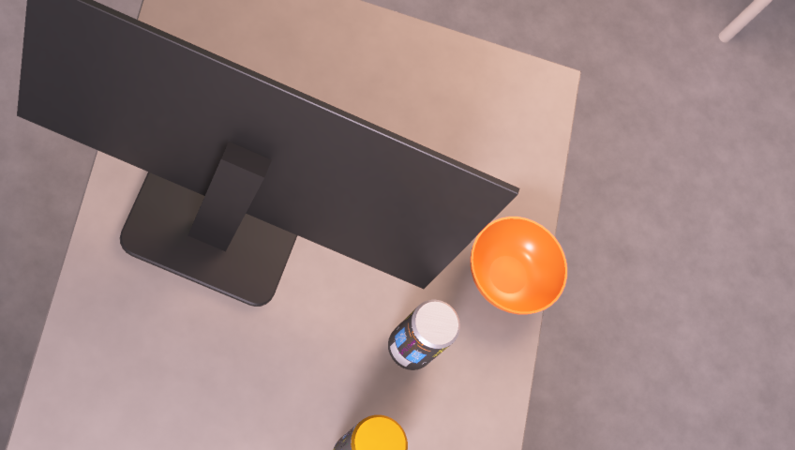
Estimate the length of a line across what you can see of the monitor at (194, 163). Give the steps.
Actual span ≈ 56.8 cm
Edges: (20, 87), (440, 272)
Apparent span = sqrt((440 - 20)^2 + (272 - 87)^2) = 459 px
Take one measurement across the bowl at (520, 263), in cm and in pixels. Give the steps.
Actual span ≈ 13.2 cm
Edges: (483, 295), (553, 236)
Apparent span = sqrt((553 - 483)^2 + (295 - 236)^2) = 92 px
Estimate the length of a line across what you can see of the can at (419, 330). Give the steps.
Actual span ≈ 6.3 cm
Edges: (407, 317), (441, 353)
Apparent span = sqrt((441 - 407)^2 + (353 - 317)^2) = 50 px
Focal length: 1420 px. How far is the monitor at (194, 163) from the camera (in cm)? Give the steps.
Depth = focal length * actual span / apparent span = 1420 * 56.8 / 459 = 175.7 cm
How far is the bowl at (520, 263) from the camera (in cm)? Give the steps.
Depth = focal length * actual span / apparent span = 1420 * 13.2 / 92 = 203.7 cm
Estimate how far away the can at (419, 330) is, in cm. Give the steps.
Depth = focal length * actual span / apparent span = 1420 * 6.3 / 50 = 178.9 cm
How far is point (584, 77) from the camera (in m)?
3.165
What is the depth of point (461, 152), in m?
2.074
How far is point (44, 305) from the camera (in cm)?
265.2
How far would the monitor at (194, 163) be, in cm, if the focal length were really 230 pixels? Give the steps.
Depth = focal length * actual span / apparent span = 230 * 56.8 / 459 = 28.5 cm
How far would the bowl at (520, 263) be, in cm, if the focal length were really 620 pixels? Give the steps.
Depth = focal length * actual span / apparent span = 620 * 13.2 / 92 = 89.0 cm
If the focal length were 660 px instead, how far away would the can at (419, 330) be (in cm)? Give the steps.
Depth = focal length * actual span / apparent span = 660 * 6.3 / 50 = 83.2 cm
